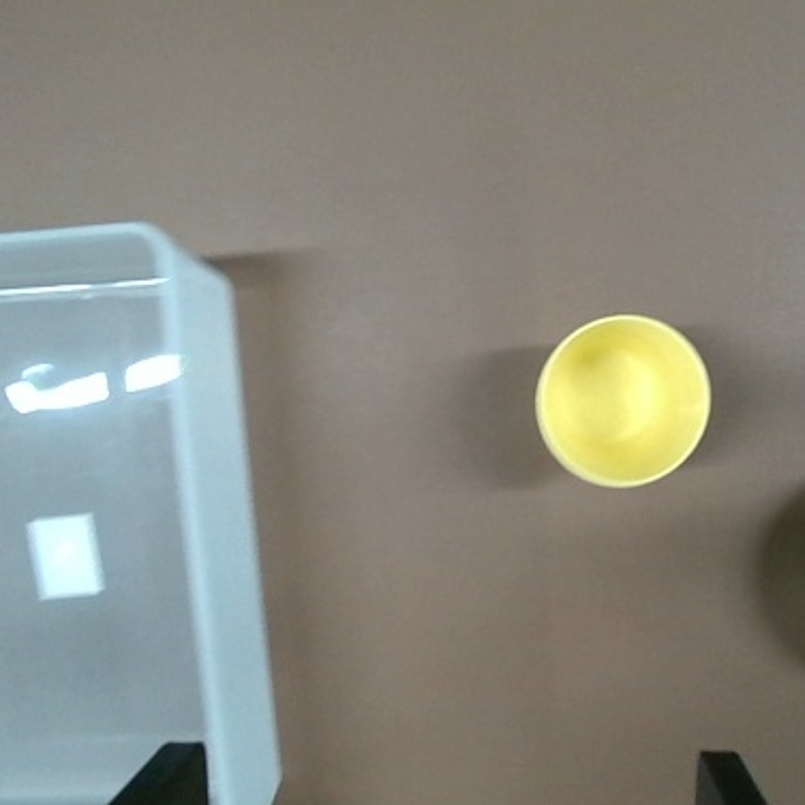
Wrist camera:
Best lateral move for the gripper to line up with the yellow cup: right.
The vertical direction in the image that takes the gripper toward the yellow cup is up.
